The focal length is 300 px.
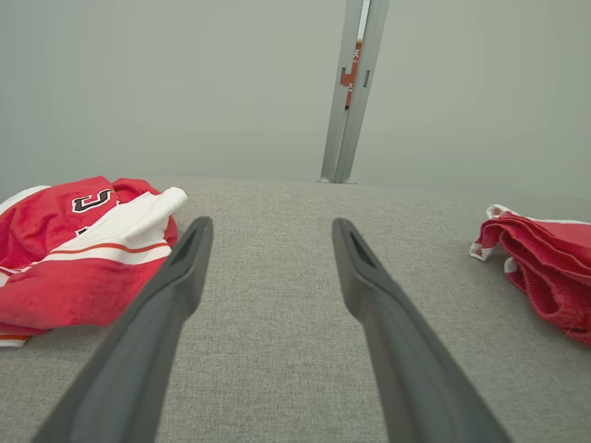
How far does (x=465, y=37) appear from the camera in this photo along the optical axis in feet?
2.092

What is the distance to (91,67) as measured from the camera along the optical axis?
580 millimetres

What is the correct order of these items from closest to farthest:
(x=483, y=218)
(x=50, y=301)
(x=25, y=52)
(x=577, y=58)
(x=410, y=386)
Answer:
(x=410, y=386) < (x=50, y=301) < (x=483, y=218) < (x=25, y=52) < (x=577, y=58)

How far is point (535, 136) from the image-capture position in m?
0.781

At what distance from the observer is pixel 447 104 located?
28.04 inches

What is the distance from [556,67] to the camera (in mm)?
693

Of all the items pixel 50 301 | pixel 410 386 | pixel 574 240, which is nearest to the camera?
pixel 410 386

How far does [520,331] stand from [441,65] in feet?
1.987

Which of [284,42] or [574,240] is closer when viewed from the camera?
[574,240]

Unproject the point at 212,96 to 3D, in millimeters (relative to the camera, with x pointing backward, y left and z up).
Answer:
(-643, 185, 280)

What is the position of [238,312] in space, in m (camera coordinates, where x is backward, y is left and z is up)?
(-0.234, 0.045, -0.071)

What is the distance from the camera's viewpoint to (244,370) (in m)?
0.199

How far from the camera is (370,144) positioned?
2.456 ft

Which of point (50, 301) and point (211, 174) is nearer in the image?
point (50, 301)

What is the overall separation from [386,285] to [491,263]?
0.970 feet

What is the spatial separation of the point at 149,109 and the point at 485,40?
0.738 m

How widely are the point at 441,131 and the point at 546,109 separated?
0.250m

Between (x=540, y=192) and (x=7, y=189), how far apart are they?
1.439m

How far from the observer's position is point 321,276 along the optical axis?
0.276m

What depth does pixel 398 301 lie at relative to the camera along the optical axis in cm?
7.6

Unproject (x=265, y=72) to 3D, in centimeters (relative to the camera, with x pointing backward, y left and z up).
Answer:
(-63.1, 6.5, 32.1)

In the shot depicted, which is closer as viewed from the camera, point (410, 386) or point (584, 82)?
point (410, 386)
